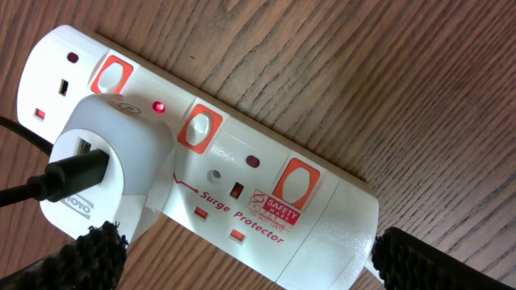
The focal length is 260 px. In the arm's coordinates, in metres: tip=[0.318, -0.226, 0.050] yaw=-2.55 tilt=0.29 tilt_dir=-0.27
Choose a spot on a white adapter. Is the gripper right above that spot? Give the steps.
White adapter: pixel (114, 162)
Spot straight below the gripper: (268, 202)
Error right in the image ≈ -0.056 m
Error up in the image ≈ 0.026 m
Image right, in the arm's axes = (cos(yaw), sin(yaw)) = (cos(-2.55), sin(-2.55)) = (-0.830, -0.558)
Image up, in the arm's axes = (-sin(yaw), cos(yaw)) = (0.558, -0.830)
Move = error right × image right + error up × image up = -0.056 × (-0.830, -0.558) + 0.026 × (0.558, -0.830) = (0.061, 0.010) m
New position = tip + move = (0.318, -0.226) + (0.061, 0.010) = (0.379, -0.216) m
Length of the move = √(0.061² + 0.010²) = 0.062 m
Lined up (within 0.02 m)? 0.062 ≥ 0.02, so no
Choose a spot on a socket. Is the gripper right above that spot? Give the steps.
Socket: pixel (243, 185)
Spot straight below the gripper: (268, 202)
Error right in the image ≈ -0.013 m
Error up in the image ≈ 0.008 m
Image right, in the arm's axes = (cos(yaw), sin(yaw)) = (cos(-2.55), sin(-2.55)) = (-0.830, -0.558)
Image up, in the arm's axes = (-sin(yaw), cos(yaw)) = (0.558, -0.830)
Move = error right × image right + error up × image up = -0.013 × (-0.830, -0.558) + 0.008 × (0.558, -0.830) = (0.015, 0.001) m
New position = tip + move = (0.318, -0.226) + (0.015, 0.001) = (0.333, -0.225) m
Length of the move = √(0.015² + 0.001²) = 0.015 m
Lined up (within 0.02 m)? 0.015 < 0.02, so yes
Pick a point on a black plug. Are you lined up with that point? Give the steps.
Black plug: pixel (73, 172)
Spot straight below the gripper: (268, 202)
Error right in the image ≈ -0.060 m
Error up in the image ≈ 0.026 m
Image right, in the arm's axes = (cos(yaw), sin(yaw)) = (cos(-2.55), sin(-2.55)) = (-0.830, -0.558)
Image up, in the arm's axes = (-sin(yaw), cos(yaw)) = (0.558, -0.830)
Move = error right × image right + error up × image up = -0.060 × (-0.830, -0.558) + 0.026 × (0.558, -0.830) = (0.064, 0.012) m
New position = tip + move = (0.318, -0.226) + (0.064, 0.012) = (0.382, -0.214) m
Length of the move = √(0.064² + 0.012²) = 0.065 m
Lined up (within 0.02 m)? 0.065 ≥ 0.02, so no
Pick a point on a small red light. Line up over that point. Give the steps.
Small red light: pixel (159, 106)
Spot straight below the gripper: (268, 202)
Error right in the image ≈ -0.056 m
Error up in the image ≈ 0.045 m
Image right, in the arm's axes = (cos(yaw), sin(yaw)) = (cos(-2.55), sin(-2.55)) = (-0.830, -0.558)
Image up, in the arm's axes = (-sin(yaw), cos(yaw)) = (0.558, -0.830)
Move = error right × image right + error up × image up = -0.056 × (-0.830, -0.558) + 0.045 × (0.558, -0.830) = (0.072, -0.006) m
New position = tip + move = (0.318, -0.226) + (0.072, -0.006) = (0.390, -0.232) m
Length of the move = √(0.072² + (-0.006)²) = 0.072 m
Lined up already (within 0.02 m)? 0.072 ≥ 0.02, so no
